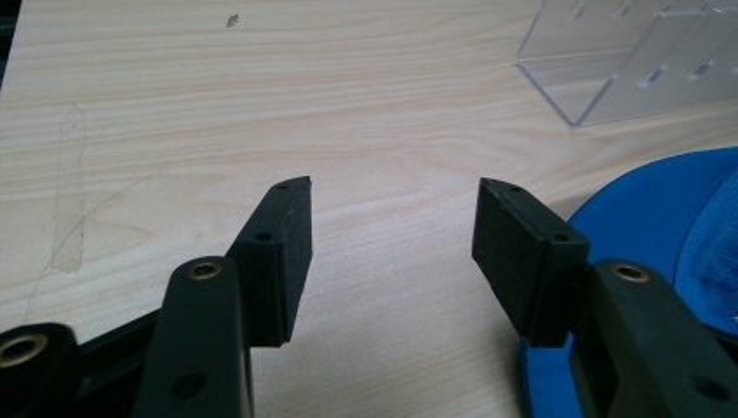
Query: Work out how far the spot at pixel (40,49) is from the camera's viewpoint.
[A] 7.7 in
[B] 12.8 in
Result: [A] 7.7 in
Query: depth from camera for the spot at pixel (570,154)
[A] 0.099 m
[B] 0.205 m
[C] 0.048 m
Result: [B] 0.205 m
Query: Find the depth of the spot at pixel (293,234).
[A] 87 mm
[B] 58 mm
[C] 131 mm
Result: [A] 87 mm
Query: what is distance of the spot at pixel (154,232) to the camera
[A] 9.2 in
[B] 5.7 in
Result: [B] 5.7 in
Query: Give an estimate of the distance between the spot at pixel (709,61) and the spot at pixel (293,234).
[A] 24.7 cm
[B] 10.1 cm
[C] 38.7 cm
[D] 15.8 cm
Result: [A] 24.7 cm
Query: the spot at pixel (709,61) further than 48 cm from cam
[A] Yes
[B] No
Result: [B] No
